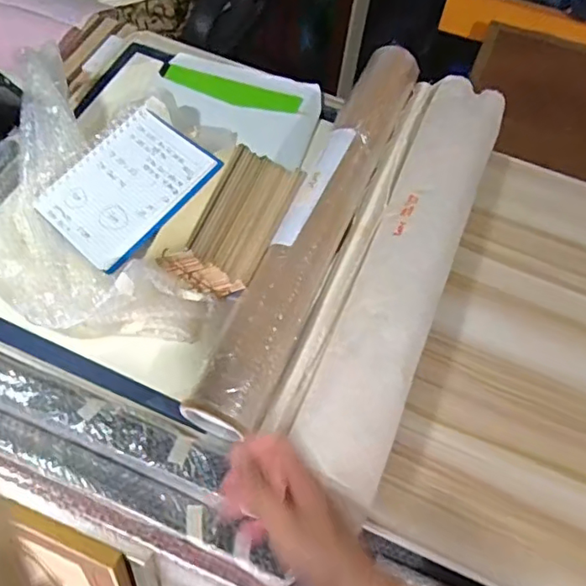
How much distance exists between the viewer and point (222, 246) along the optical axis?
707mm

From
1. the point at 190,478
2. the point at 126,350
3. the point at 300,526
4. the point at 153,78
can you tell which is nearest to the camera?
the point at 300,526

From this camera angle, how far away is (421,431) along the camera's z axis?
2.199ft

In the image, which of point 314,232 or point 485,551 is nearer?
point 485,551

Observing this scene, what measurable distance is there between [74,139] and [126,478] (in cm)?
47.3

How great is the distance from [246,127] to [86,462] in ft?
1.80

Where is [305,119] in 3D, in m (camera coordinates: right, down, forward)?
(0.020, -0.280, 0.910)

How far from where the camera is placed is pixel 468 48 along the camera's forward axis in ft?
4.48

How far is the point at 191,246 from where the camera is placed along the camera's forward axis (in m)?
0.69

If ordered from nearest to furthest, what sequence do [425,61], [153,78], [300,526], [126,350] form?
[300,526]
[126,350]
[153,78]
[425,61]

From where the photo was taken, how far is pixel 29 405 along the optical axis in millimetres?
644

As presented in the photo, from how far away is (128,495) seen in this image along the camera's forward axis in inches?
26.53

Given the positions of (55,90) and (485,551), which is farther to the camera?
(55,90)

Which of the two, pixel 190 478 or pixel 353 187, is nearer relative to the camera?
pixel 190 478

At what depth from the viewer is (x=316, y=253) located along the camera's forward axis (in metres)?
0.71

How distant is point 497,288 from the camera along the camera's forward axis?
767mm

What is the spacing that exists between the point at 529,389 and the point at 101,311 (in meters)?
0.53

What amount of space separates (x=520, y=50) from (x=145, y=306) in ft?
3.90

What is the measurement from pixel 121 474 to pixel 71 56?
28.25 inches

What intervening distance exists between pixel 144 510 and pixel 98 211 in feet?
1.28

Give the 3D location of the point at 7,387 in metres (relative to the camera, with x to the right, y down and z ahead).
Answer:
(-0.325, 0.108, 0.643)

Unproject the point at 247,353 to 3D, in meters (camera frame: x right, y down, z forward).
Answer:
(-0.051, 0.068, 0.627)

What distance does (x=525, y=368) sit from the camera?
0.71 m
